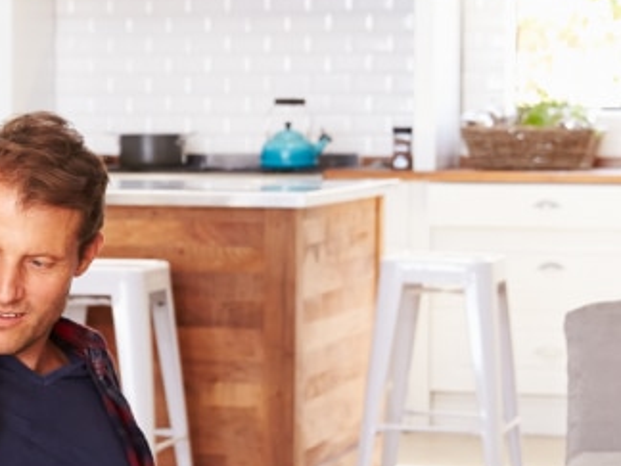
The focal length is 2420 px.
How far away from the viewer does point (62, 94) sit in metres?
8.45

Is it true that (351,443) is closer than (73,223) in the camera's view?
No

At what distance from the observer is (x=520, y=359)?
7369mm

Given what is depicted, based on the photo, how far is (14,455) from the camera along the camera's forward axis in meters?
2.41

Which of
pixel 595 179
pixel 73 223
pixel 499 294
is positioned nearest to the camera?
pixel 73 223

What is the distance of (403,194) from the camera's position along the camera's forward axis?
7426 millimetres

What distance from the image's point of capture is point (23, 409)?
96.0 inches

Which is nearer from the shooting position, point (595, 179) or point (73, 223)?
point (73, 223)

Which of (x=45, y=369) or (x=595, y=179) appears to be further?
(x=595, y=179)

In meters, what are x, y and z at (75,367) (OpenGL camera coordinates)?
(-0.24, -0.14, -2.50)

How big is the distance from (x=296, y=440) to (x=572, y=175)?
1973 millimetres

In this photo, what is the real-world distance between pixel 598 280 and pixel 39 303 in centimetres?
504

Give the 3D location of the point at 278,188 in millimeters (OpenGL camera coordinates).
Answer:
(-77, 106, -5887)

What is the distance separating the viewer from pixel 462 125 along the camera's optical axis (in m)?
7.87

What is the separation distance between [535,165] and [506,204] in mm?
253

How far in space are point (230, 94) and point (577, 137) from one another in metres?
1.39

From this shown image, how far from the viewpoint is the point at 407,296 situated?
5.83 metres

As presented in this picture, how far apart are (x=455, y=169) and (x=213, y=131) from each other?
1.07 m

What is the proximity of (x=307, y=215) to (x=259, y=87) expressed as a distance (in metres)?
2.80

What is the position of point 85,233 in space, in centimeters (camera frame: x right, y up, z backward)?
(-22, 0, -237)

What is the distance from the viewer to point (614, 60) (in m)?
8.23

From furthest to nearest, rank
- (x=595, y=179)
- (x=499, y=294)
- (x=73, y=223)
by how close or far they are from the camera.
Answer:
(x=595, y=179) > (x=499, y=294) > (x=73, y=223)

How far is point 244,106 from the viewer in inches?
329
